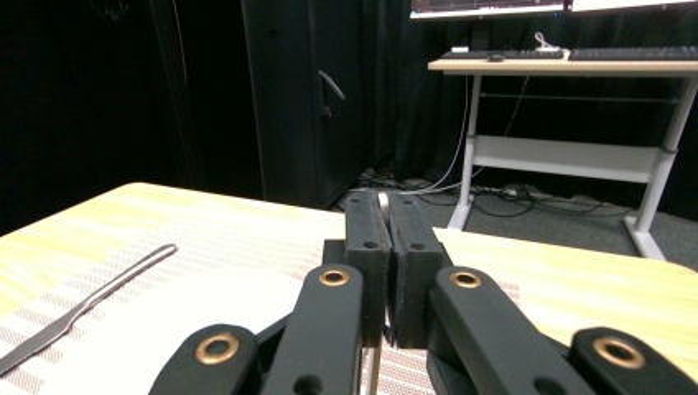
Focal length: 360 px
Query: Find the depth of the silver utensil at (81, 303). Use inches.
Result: 13.5 in.
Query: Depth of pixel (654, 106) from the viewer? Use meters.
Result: 1.435 m.
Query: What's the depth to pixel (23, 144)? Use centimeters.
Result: 102.5 cm.
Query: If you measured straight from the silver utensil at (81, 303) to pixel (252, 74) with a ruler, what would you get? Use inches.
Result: 48.2 in.
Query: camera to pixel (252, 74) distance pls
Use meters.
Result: 1.411 m.
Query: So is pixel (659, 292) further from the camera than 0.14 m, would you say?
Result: Yes.
